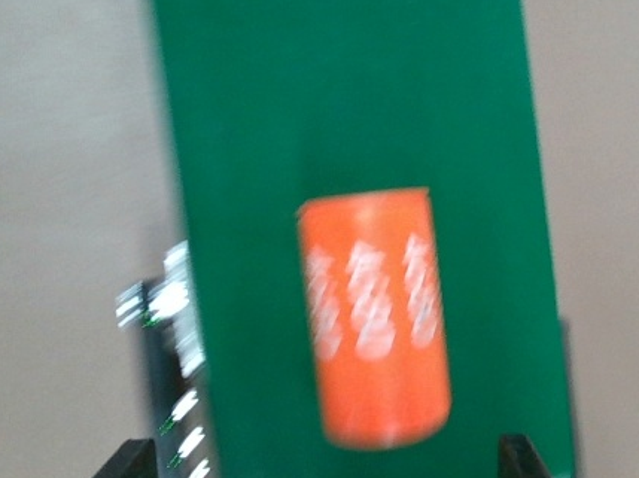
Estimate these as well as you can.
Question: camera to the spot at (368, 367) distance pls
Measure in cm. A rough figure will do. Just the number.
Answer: 19

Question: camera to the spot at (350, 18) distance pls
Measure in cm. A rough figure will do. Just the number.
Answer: 22

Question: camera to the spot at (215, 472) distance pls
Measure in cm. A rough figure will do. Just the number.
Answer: 23

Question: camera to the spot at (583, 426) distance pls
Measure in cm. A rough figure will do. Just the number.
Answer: 32

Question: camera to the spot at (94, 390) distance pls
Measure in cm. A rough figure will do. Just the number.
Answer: 29

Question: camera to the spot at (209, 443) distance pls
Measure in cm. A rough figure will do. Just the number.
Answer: 23

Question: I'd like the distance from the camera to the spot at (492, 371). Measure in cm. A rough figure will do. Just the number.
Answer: 24

